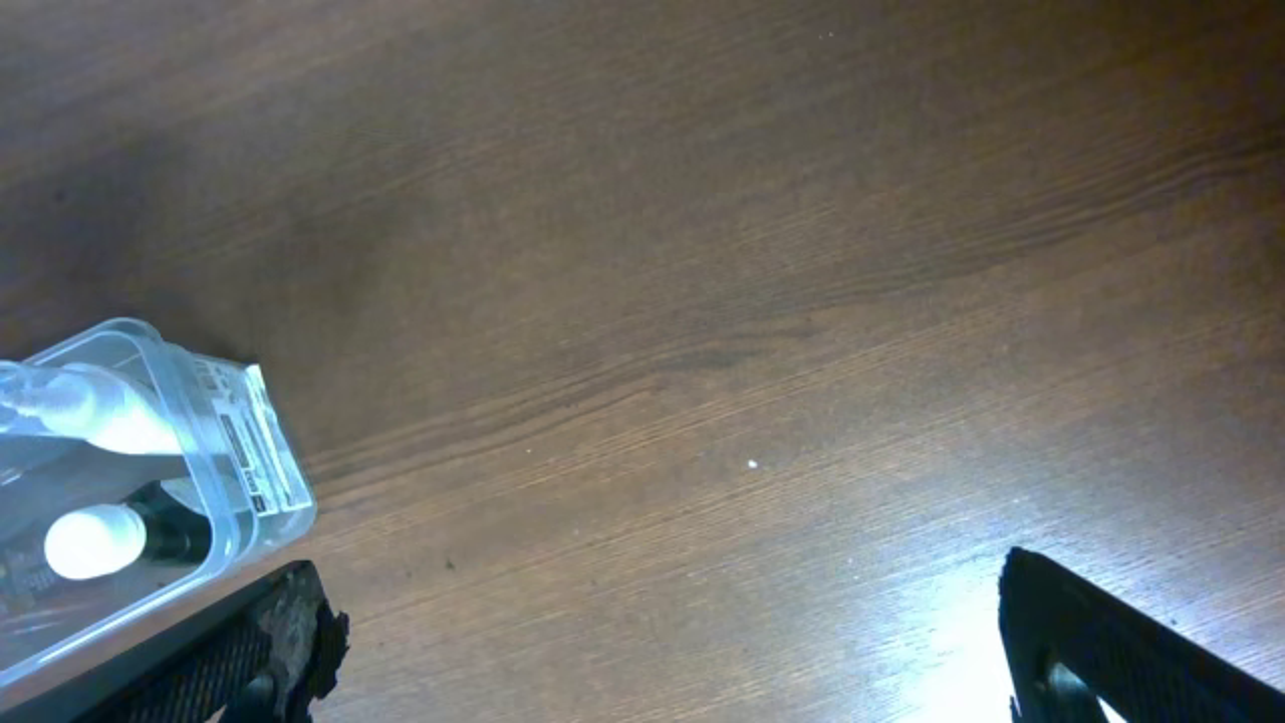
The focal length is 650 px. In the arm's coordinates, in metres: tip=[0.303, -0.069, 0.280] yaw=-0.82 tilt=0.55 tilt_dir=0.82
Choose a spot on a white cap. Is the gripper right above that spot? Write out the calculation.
White cap: at (95, 539)
Spot straight below the gripper: (661, 480)
Error right in the picture: about -0.245 m
Error up in the picture: about -0.022 m
Picture right, in the arm's axes = (cos(yaw), sin(yaw)) = (cos(-0.82), sin(-0.82)) = (0.682, -0.731)
Picture up, in the arm's axes = (-sin(yaw), cos(yaw)) = (0.731, 0.682)
Move = error right * picture right + error up * picture up = -0.245 * (0.682, -0.731) + (-0.022) * (0.731, 0.682) = (-0.183, 0.164) m
New position = tip + move = (0.303, -0.069) + (-0.183, 0.164) = (0.120, 0.095) m
Distance to move = sqrt((-0.183)^2 + 0.164^2) = 0.246 m
Lined up (within 0.02 m)? 0.246 >= 0.02, so no
